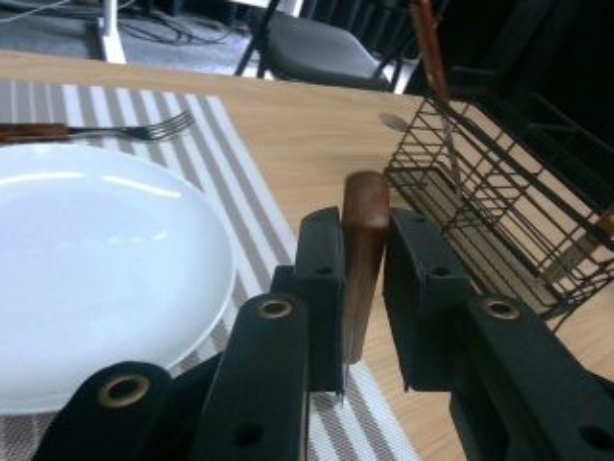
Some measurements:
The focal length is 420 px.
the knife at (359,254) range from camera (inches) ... 4.0
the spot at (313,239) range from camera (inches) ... 3.5
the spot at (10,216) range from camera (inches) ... 10.9
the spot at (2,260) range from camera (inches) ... 10.0
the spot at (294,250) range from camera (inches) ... 13.4
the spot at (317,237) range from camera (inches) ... 3.6
